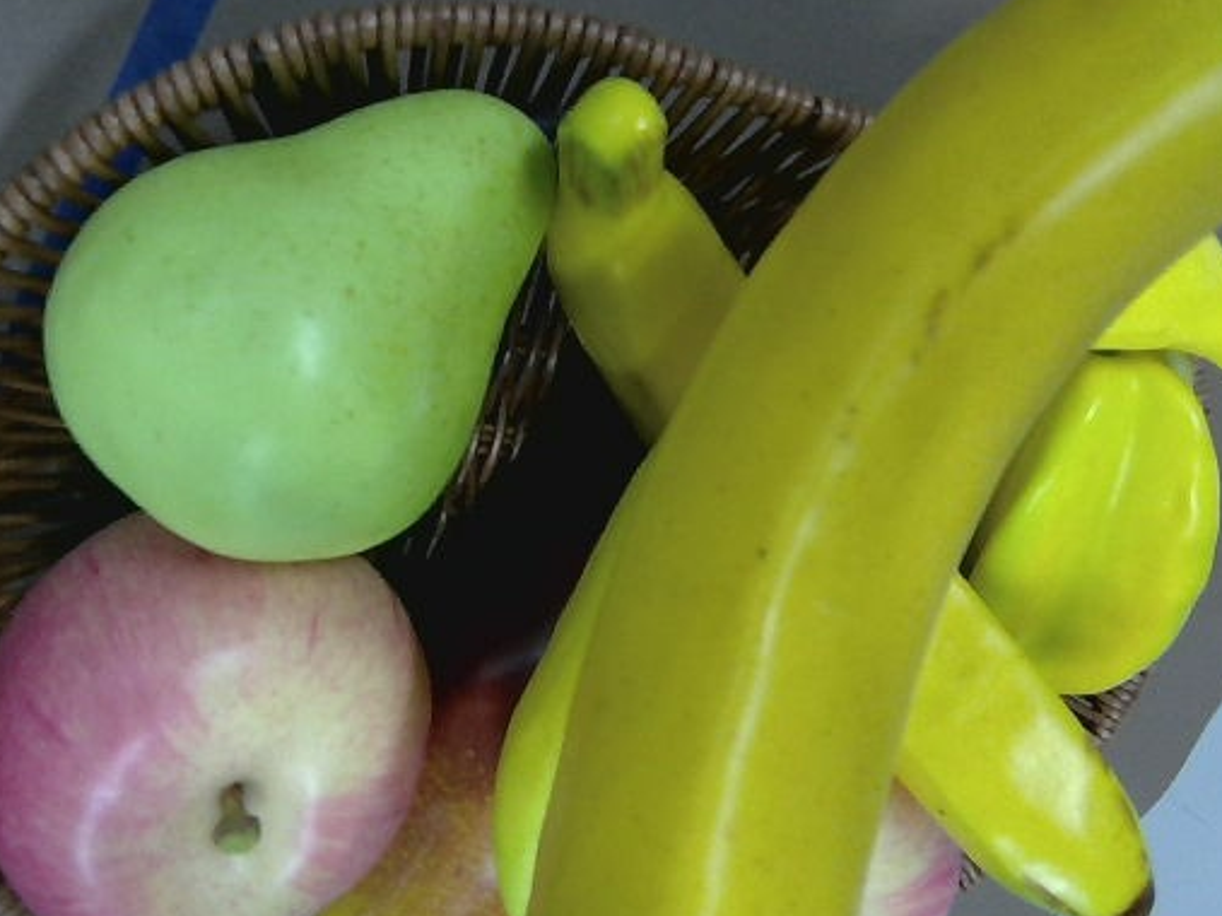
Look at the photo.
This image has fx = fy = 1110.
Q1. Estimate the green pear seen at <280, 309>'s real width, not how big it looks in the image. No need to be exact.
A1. Approximately 7 cm

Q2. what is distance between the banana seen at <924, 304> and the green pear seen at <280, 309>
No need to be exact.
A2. Approximately 10 cm

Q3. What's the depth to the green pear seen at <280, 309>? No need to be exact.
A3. Approximately 17 cm

